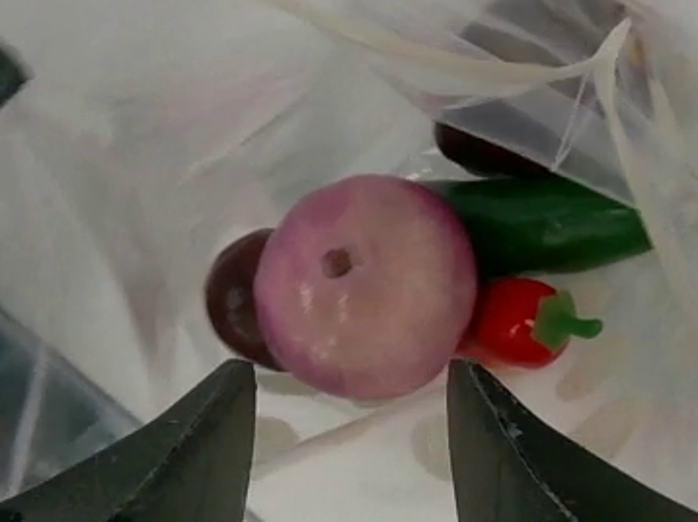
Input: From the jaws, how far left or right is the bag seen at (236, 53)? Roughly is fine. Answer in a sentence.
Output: The left/right gap between the gripper fingers and the bag measures 66 mm to the left.
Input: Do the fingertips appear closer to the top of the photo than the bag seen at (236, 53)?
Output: No.
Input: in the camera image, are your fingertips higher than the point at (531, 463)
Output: Yes.
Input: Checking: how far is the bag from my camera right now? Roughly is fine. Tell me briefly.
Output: The depth of the bag is 407 mm.
